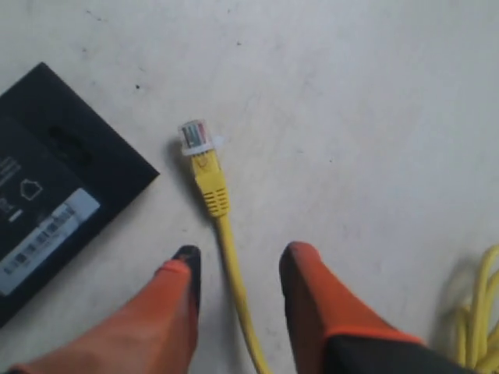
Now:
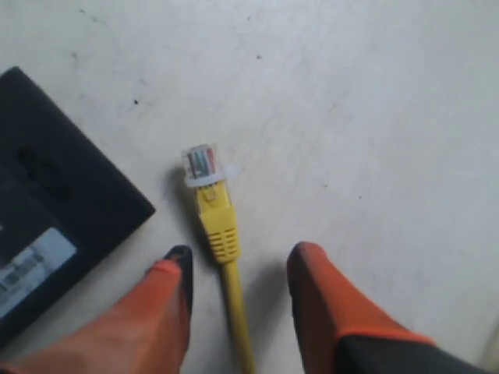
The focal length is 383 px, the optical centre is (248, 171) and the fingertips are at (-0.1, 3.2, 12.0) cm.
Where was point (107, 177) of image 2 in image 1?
[119, 148]
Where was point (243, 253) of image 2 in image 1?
[233, 208]
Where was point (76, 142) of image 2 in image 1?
[93, 121]
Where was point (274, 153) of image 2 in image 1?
[255, 125]
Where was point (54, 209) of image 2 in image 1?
[81, 174]
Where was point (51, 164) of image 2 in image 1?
[75, 138]
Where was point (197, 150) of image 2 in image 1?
[190, 125]
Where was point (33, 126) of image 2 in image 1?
[59, 109]
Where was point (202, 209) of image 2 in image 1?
[197, 173]
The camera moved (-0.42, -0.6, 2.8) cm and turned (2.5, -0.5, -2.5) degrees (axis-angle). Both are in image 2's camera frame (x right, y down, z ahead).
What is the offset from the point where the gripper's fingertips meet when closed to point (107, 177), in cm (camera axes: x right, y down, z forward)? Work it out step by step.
Same point in image 1: (119, 148)
Lens distortion: small
Without the rotation = (119, 148) rotated by (-2.5, 0.5, 2.5) degrees = (124, 159)
Disparity in y = 159 - 177 = -18 px
Pixels from centre = 159 - 171 = -12 px
Depth = (focal length * move down - pixels from centre * move ahead) / disparity = (383 * (-0.6) - (-12) * 2.8) / (-18) = (-229.8 - (-33.6)) / (-18) = -196.2 / (-18) = 10.9 cm
Right of the camera = (x - centre x) * depth / focal length = (107 - 248) * 10.9 / 383 = -4.0 cm
Down from the camera = (y - centre y) * depth / focal length = (177 - 171) * 10.9 / 383 = 0.2 cm
Offset = (right, down, depth) - fingertips = (-4.0, 0.2, 10.9) - (-0.1, 3.2, 12.0) = (-3.9, -3.0, -1.1) cm
Between the fingers? no
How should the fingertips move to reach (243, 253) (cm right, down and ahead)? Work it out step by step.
Same point in image 1: (233, 208)
Lens distortion: small
Without the rotation = (233, 208) rotated by (-2.5, 0.5, 2.5) degrees = (234, 224)
Disparity in y = 224 - 253 = -29 px
Pixels from centre = 224 - 171 = 53 px
Depth = (focal length * move down - pixels from centre * move ahead) / disparity = (383 * (-0.6) - 53 * 2.8) / (-29) = (-229.8 - 148.4) / (-29) = -378.2 / (-29) = 13.0 cm
Right of the camera = (x - centre x) * depth / focal length = (243 - 248) * 13.0 / 383 = -0.2 cm
Down from the camera = (y - centre y) * depth / focal length = (253 - 171) * 13.0 / 383 = 2.8 cm
Offset = (right, down, depth) - fingertips = (-0.2, 2.8, 13.0) - (-0.1, 3.2, 12.0) = (-0.1, -0.4, 1.0) cm
Between the fingers? maybe
